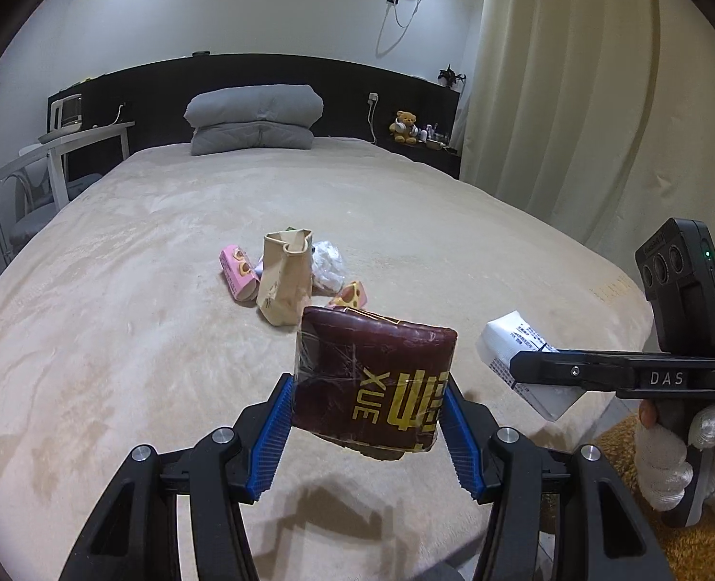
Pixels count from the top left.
Query: closest to cam between point (282,289) and point (157,438)?
Result: point (157,438)
Query: From the camera's point of view, is point (281,396) or point (574,151) farther away?
Result: point (574,151)
Query: Which is farther away in this picture, point (278,528) or point (548,487)?
Result: point (278,528)
Query: Give me the range from the camera to point (478,120). I need it in centimetres. Digits only.
Result: 172.4
Query: Length of the straight line joining point (281,396) and point (478,120)? I need it in centimetres. Digits only.
Result: 223.0
